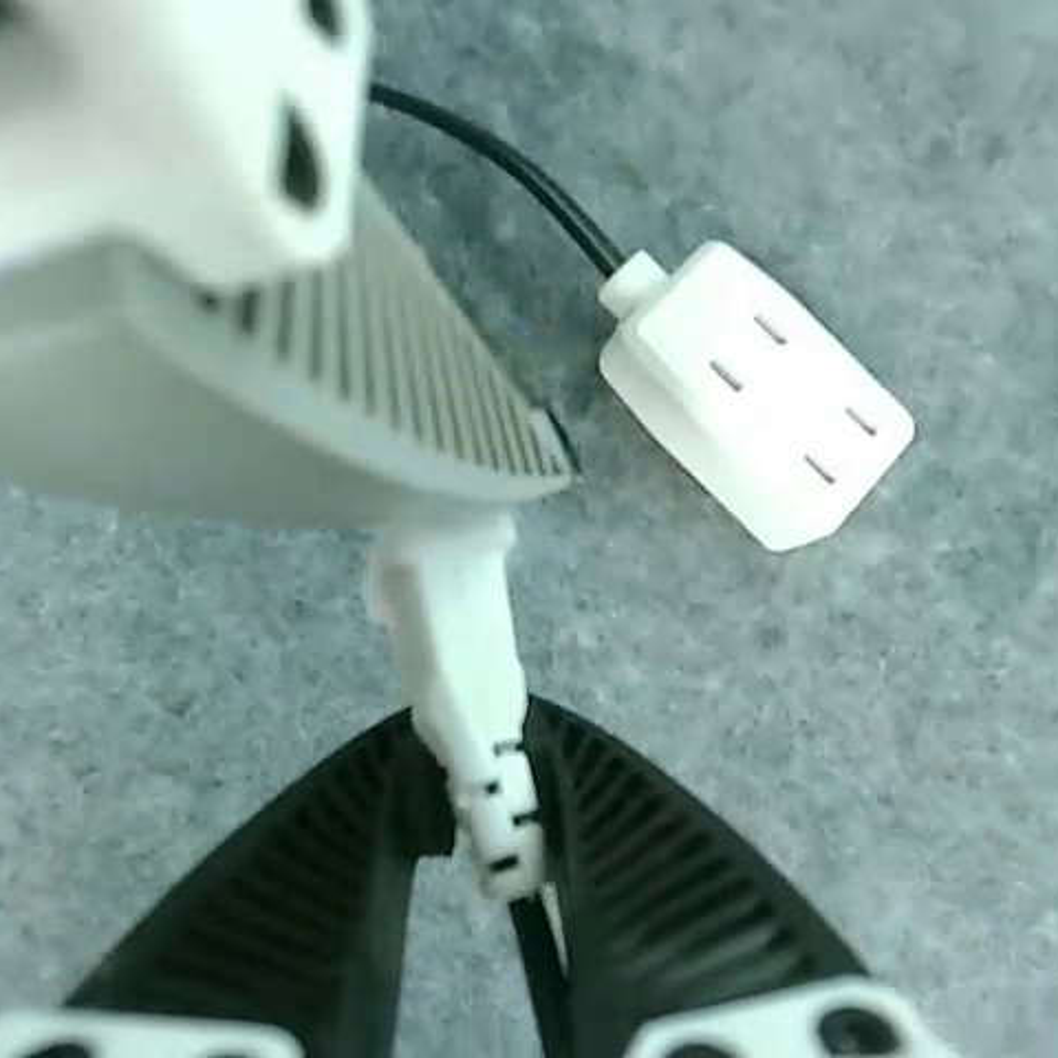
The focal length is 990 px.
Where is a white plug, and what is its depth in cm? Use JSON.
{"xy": [726, 369], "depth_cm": 16.4}
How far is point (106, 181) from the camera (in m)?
0.041
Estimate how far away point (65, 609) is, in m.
0.174
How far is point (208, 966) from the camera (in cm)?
8.3
